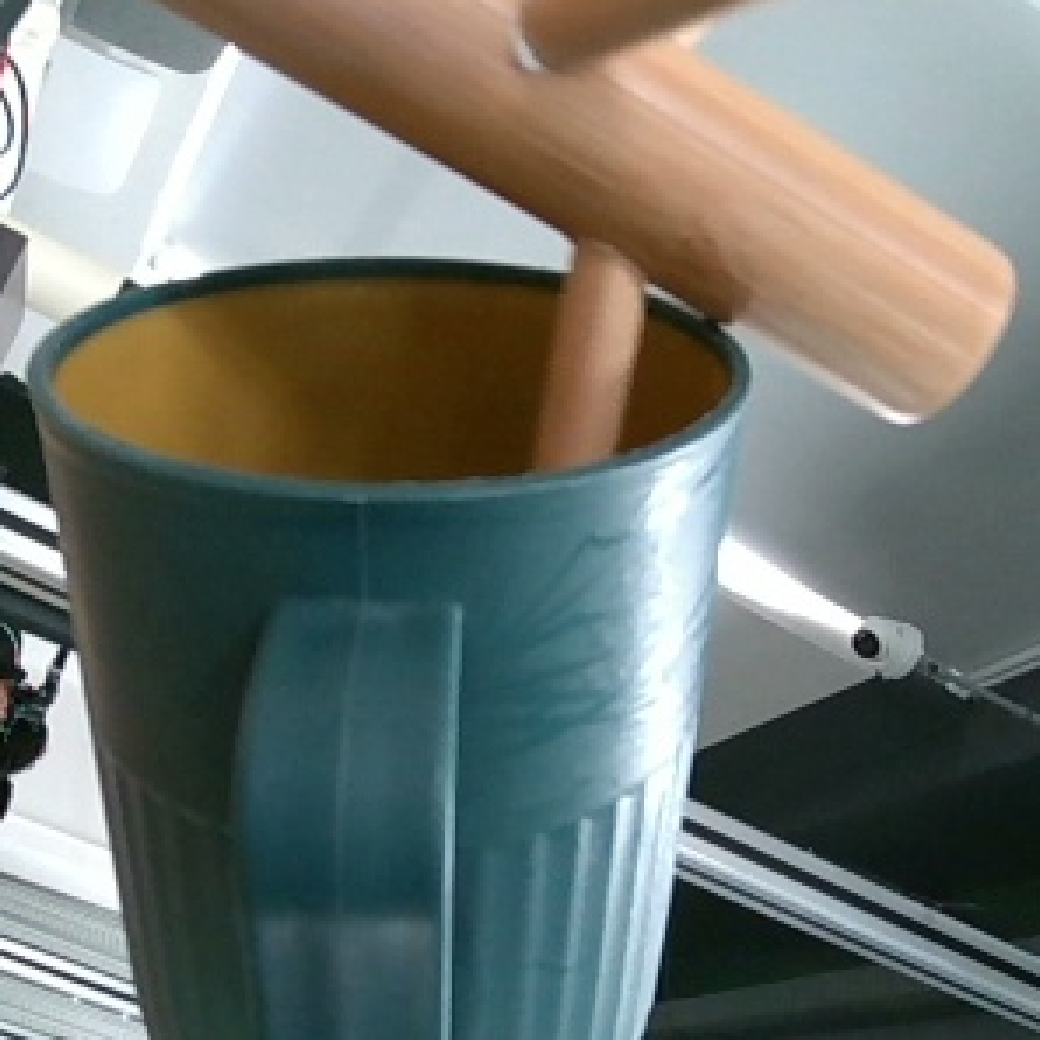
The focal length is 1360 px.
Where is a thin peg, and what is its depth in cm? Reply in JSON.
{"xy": [586, 372], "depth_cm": 15.8}
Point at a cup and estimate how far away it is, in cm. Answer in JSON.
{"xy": [386, 670], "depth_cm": 11.2}
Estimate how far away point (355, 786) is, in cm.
10.7
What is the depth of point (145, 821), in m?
0.140
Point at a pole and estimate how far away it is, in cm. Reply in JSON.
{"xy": [474, 78], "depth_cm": 14.4}
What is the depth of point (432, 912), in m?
0.109
